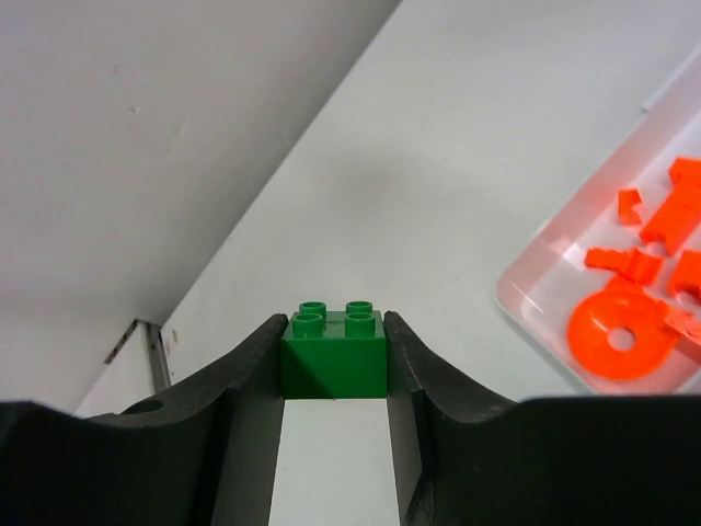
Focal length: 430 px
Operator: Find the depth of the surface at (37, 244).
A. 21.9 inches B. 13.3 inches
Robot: A.
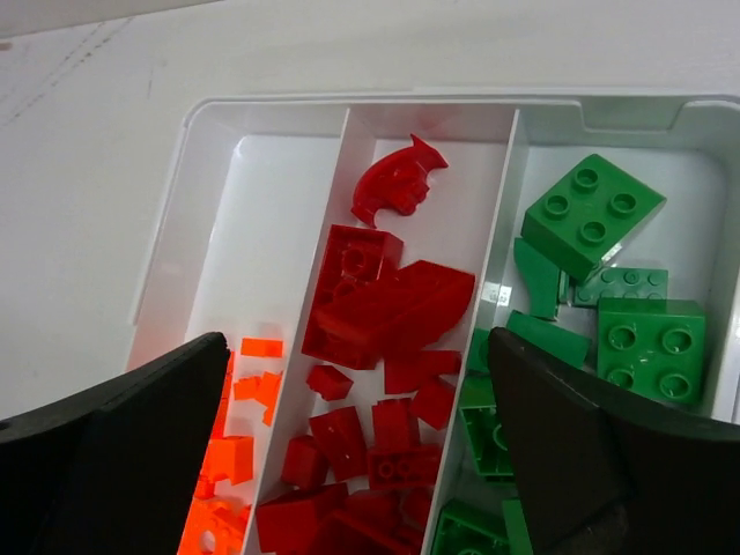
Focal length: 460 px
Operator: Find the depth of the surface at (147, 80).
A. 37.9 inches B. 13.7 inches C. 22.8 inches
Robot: B.
